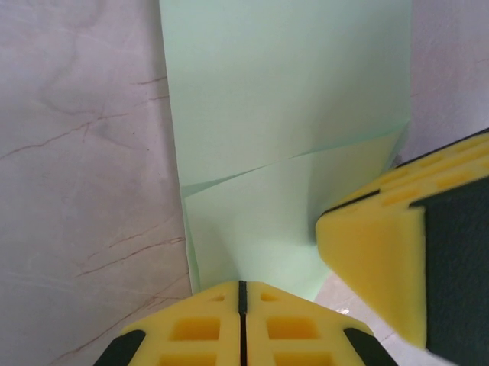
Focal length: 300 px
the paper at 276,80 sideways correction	0.010 meters right.
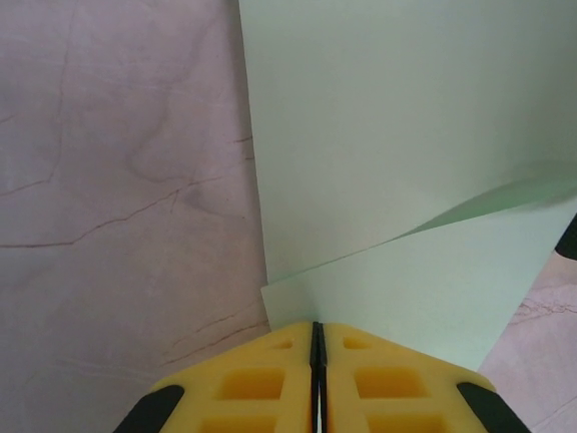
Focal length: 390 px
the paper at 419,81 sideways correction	0.026 meters right.
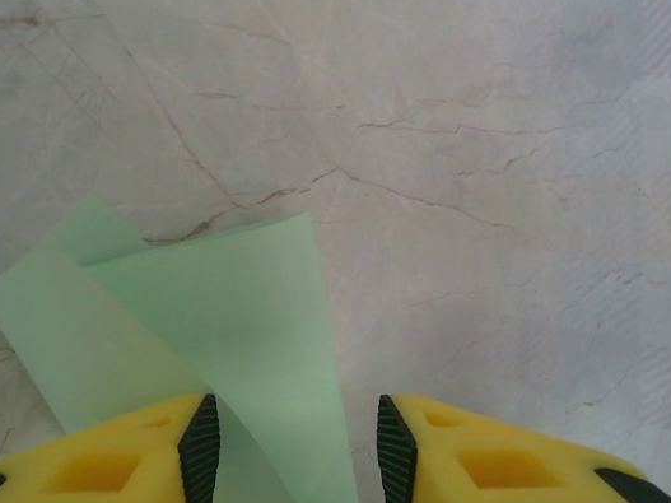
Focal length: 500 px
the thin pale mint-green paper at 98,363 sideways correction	0.042 meters left.
